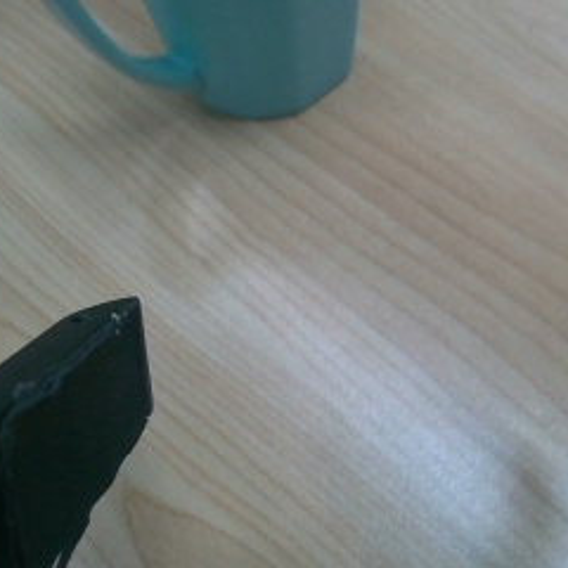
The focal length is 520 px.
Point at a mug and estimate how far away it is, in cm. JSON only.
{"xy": [256, 55], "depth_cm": 17.1}
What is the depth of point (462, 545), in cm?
12.0
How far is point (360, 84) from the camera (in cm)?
20.6
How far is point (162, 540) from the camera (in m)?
0.121
